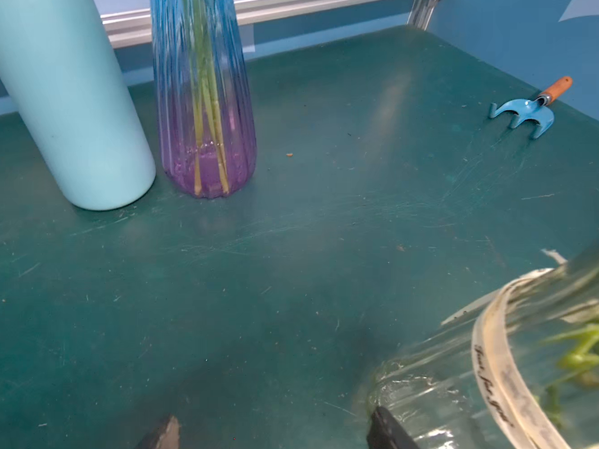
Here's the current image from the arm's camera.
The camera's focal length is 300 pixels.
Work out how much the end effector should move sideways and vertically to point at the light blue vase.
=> left 6.3 inches, up 3.1 inches
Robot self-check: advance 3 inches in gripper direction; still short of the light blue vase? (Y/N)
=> Y
